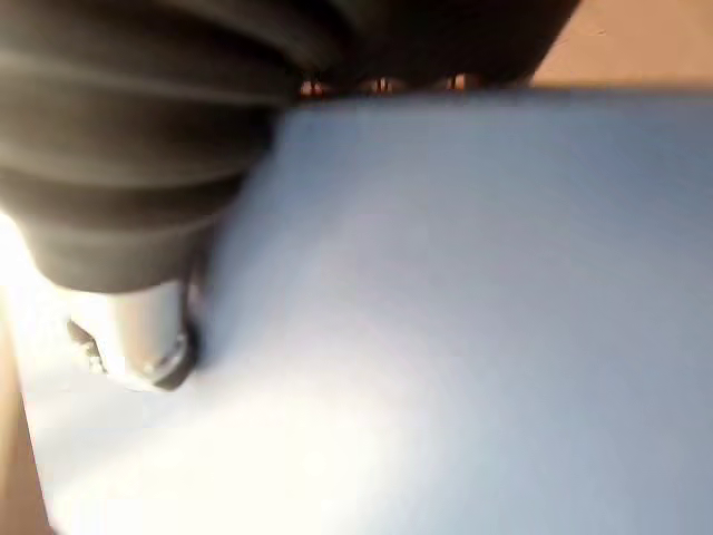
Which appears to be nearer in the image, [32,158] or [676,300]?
[676,300]

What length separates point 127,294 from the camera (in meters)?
0.096

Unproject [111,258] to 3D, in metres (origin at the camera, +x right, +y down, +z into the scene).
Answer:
(-0.058, -0.007, 0.090)

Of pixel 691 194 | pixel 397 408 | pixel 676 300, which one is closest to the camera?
pixel 676 300

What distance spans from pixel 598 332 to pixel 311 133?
0.082 metres

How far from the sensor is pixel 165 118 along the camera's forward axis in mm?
98

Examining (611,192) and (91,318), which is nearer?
(611,192)

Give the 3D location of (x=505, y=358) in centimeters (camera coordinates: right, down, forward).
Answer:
(3.8, 1.7, 8.2)

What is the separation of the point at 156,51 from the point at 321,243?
5.9cm

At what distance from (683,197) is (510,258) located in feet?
0.178

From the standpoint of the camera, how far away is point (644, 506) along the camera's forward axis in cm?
10.5

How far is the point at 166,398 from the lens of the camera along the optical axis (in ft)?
0.445

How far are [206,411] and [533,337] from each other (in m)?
0.109

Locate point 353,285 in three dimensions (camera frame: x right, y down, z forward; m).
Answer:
(0.004, 0.000, 0.096)

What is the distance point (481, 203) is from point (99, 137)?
0.098 meters

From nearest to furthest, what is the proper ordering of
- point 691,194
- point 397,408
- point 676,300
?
point 676,300
point 691,194
point 397,408

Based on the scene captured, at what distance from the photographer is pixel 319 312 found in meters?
0.102

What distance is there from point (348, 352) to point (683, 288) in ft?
0.250

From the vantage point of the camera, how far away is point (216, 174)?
0.079m

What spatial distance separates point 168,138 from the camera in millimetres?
101

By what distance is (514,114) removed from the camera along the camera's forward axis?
83mm

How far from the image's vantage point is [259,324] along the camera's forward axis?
4.71 inches

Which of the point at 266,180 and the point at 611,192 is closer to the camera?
the point at 611,192
